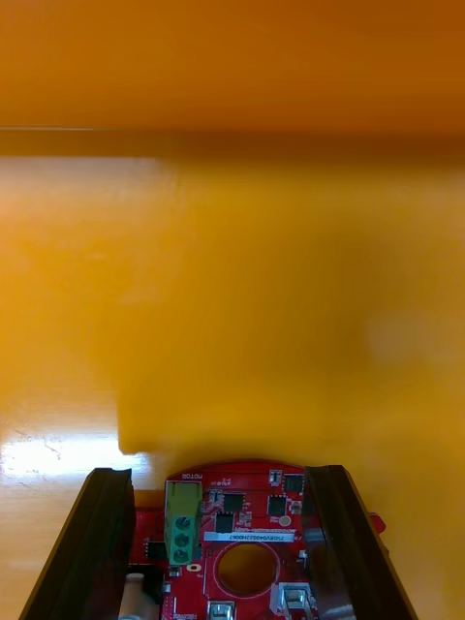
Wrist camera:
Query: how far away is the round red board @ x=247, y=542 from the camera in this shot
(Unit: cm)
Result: 12 centimeters
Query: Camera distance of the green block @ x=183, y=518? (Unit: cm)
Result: 10 centimeters
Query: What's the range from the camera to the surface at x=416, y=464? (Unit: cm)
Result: 12 centimeters
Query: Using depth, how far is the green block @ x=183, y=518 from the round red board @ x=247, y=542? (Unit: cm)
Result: 3 centimeters
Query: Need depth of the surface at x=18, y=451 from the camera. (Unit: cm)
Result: 11 centimeters
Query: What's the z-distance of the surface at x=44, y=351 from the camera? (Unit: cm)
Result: 10 centimeters
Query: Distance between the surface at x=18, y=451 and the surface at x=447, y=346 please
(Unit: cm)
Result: 13 centimeters
